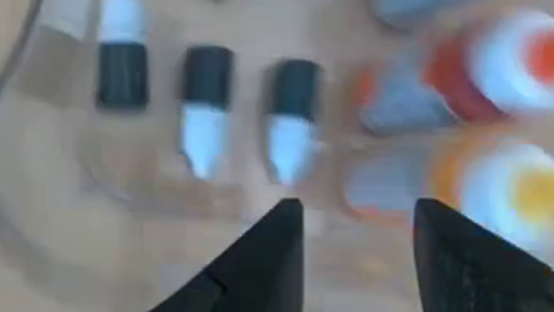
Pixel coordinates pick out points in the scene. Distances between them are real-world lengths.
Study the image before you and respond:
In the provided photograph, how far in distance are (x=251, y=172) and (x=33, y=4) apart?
0.327ft

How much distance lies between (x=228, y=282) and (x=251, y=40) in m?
0.161

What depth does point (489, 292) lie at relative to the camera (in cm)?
6.9

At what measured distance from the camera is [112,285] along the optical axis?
20.7 centimetres

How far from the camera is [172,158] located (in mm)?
212

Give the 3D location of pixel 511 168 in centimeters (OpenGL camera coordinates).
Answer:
(6.4, -0.3, -14.9)

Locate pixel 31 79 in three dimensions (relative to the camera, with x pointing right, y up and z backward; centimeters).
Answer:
(-8.6, 2.7, -19.8)

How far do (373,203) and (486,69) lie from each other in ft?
0.251

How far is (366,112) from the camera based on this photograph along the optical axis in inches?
8.84

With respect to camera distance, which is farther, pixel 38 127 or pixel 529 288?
pixel 38 127

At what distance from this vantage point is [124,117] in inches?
8.14

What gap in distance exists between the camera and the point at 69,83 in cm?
20.1

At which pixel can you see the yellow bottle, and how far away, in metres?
(501, 196), 0.147 metres

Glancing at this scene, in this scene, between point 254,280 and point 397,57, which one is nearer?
point 254,280

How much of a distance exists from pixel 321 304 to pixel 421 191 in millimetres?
77

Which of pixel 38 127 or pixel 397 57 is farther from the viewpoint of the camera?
pixel 397 57

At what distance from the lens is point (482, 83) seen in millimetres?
154

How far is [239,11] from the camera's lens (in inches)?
8.54
